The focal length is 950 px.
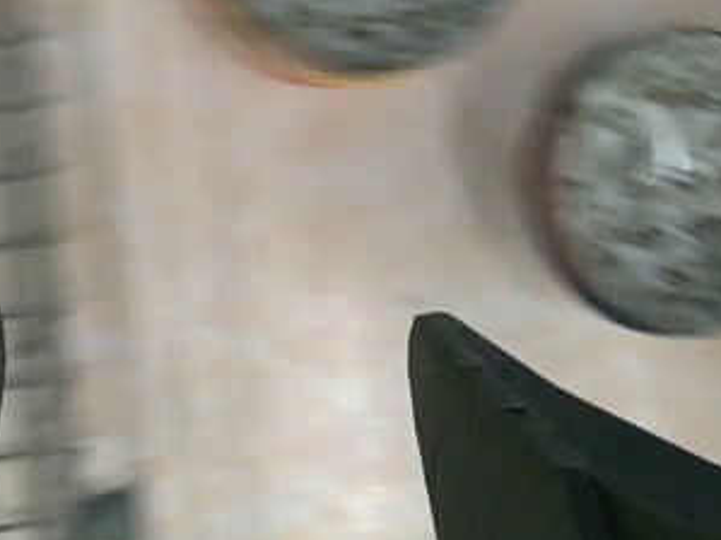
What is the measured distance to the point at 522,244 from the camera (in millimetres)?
435

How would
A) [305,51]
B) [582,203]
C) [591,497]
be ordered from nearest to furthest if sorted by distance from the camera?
[591,497]
[305,51]
[582,203]

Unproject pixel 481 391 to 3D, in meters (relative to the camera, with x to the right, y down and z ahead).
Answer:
(0.014, 0.014, 0.113)

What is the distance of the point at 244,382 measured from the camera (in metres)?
0.41

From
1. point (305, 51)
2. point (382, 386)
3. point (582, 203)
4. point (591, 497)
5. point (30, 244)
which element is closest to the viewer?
point (591, 497)

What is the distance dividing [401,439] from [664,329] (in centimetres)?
11.9

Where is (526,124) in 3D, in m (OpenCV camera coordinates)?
(0.074, -0.066, 0.434)

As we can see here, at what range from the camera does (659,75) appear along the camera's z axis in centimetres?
37.9

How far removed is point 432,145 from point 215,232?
10.4cm

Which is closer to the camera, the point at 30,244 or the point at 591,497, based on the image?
the point at 591,497

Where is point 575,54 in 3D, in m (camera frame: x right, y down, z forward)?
(0.096, -0.098, 0.438)

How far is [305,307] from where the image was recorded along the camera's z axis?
416 mm

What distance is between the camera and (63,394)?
39.6cm

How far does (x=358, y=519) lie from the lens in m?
0.42

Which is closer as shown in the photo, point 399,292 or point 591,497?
point 591,497

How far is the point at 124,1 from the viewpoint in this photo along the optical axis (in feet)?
1.30

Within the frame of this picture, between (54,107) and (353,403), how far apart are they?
18.3cm

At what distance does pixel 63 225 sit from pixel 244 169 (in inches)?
3.23

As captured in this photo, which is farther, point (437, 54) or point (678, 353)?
point (678, 353)

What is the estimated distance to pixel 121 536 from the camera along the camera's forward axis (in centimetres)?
40.2

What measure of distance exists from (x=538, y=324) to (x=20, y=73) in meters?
0.25

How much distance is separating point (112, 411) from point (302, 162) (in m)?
0.14

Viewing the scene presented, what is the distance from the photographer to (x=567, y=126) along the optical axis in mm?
365
